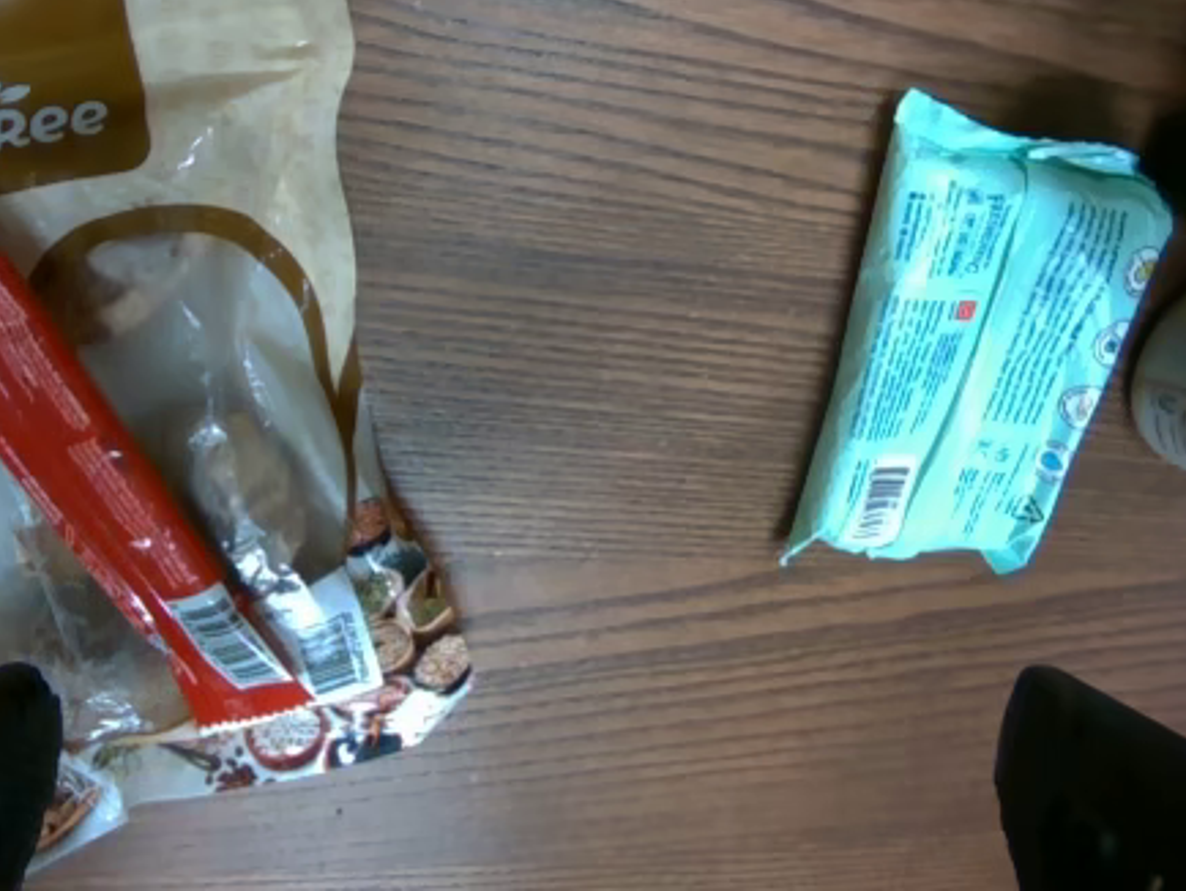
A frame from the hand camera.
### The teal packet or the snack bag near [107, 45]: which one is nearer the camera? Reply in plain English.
Measured from the camera, the closer of the teal packet and the snack bag near [107, 45] is the snack bag.

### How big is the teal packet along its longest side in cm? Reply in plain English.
The physical length of the teal packet comes to roughly 11.6 cm.

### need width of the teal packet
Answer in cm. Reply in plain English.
The true width of the teal packet is 7.1 cm.

